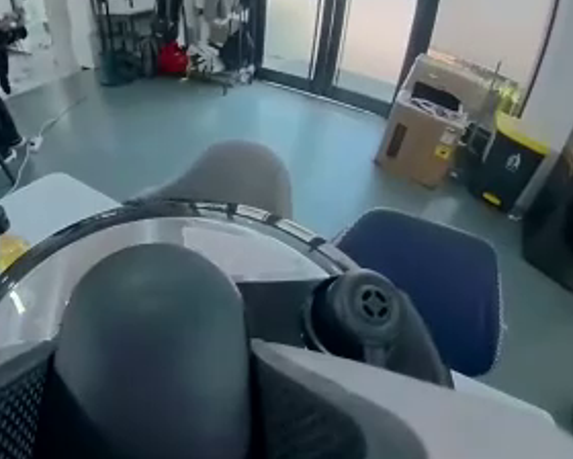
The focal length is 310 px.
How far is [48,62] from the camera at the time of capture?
3939 mm

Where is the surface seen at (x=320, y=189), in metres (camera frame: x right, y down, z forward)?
(0.265, -0.303, 2.520)

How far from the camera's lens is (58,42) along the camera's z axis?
3.754 meters

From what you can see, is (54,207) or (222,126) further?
(222,126)

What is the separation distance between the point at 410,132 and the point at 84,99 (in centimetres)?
363.6

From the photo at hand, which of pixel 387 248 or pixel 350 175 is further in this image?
pixel 350 175

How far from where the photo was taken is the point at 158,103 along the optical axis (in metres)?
3.208

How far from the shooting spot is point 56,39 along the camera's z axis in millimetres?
3715

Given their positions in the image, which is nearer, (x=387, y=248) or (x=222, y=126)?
(x=387, y=248)

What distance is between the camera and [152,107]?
10.240ft

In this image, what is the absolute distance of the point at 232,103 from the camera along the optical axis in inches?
135.57

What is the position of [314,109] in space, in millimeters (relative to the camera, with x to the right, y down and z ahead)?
(375, -1354, 3599)

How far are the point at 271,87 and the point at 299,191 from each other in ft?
7.140

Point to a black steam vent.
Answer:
(365, 308)

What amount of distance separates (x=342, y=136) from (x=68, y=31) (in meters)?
4.909

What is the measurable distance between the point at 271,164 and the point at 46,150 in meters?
2.639

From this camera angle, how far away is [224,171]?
0.852 meters

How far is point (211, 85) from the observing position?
12.533 feet
